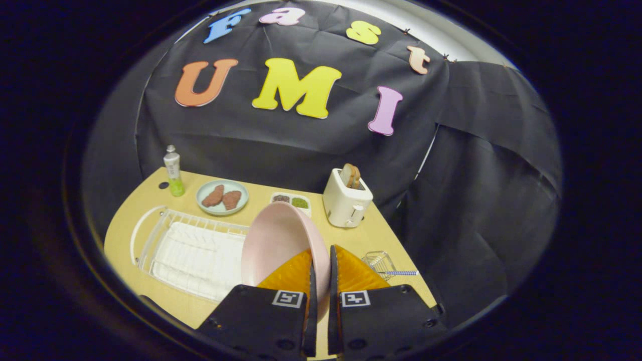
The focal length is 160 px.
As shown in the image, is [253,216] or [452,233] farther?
[452,233]

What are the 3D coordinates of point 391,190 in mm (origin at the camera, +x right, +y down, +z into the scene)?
(433, 45, 1003)

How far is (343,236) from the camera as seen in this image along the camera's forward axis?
1.827 feet

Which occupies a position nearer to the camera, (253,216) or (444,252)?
(253,216)

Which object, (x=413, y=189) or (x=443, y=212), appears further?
(x=413, y=189)

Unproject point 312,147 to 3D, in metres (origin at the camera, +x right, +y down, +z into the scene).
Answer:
(-0.062, -0.206, 0.754)

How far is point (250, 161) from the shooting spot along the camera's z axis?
2.344 feet

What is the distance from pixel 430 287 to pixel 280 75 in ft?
4.84

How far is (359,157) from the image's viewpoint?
0.84 metres

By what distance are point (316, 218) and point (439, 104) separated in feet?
3.58

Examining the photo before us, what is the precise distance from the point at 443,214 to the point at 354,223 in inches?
21.90

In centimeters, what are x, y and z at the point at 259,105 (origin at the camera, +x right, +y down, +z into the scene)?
(-29.3, -40.4, 59.1)

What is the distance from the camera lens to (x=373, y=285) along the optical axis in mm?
77

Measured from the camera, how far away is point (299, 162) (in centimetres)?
77.9

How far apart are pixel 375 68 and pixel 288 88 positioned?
467 millimetres

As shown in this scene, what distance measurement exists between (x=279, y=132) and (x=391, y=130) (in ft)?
1.92

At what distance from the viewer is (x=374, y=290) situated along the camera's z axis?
2.58 inches

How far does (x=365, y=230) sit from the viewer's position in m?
0.62

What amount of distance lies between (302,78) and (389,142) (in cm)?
59.3

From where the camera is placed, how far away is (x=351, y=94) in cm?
65.1

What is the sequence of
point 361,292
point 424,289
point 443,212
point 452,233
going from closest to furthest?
point 361,292 → point 424,289 → point 452,233 → point 443,212

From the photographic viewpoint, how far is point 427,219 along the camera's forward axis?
808 millimetres

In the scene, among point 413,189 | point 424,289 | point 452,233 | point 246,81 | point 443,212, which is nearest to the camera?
point 424,289
